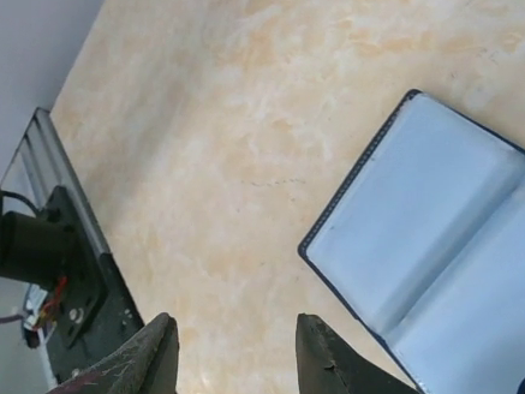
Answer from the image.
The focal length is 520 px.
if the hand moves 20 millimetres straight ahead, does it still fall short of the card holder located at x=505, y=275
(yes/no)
Yes.
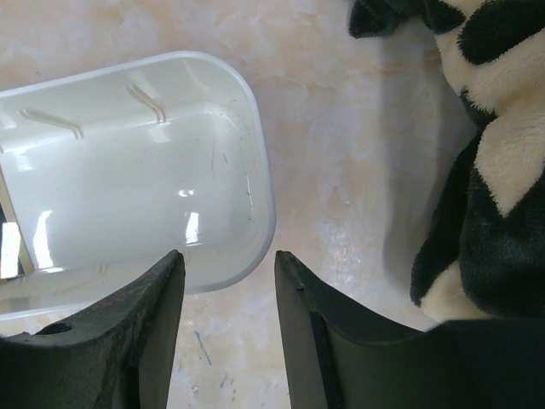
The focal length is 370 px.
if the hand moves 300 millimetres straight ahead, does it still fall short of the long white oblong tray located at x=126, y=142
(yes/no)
No.
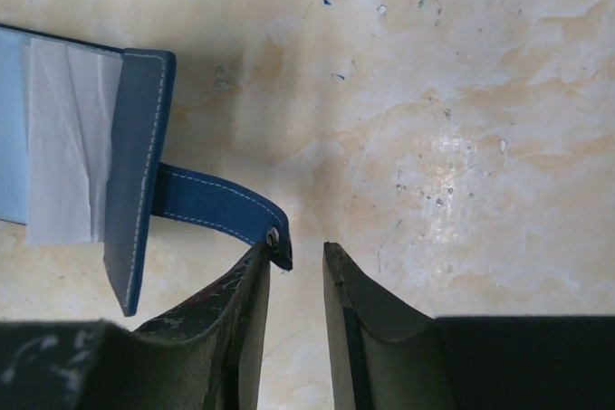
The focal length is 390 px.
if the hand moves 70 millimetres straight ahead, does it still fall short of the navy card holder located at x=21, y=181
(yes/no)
No.
